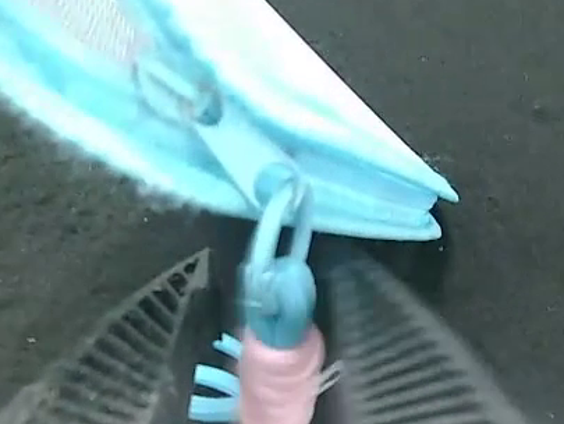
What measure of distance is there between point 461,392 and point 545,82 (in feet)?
0.903

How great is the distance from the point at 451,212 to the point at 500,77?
0.328 ft

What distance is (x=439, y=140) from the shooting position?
291 mm

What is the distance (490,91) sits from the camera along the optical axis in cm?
31.7

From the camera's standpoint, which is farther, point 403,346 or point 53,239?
point 53,239

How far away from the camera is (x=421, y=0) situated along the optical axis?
0.355 meters

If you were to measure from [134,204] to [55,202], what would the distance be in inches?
1.16

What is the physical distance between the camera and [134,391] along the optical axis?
0.318 feet

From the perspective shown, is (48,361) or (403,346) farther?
(48,361)

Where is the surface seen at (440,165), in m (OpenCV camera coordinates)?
(0.071, -0.021, 0.282)

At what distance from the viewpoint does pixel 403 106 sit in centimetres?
30.1

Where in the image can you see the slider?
(176, 89)

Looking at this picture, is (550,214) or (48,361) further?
(550,214)

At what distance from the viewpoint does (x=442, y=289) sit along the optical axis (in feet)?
0.802

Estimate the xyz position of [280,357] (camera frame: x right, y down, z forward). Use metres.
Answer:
(0.000, 0.027, 0.119)

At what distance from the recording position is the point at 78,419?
3.52 inches

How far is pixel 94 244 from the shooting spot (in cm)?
23.2

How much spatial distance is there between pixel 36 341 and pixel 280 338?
4.80 inches
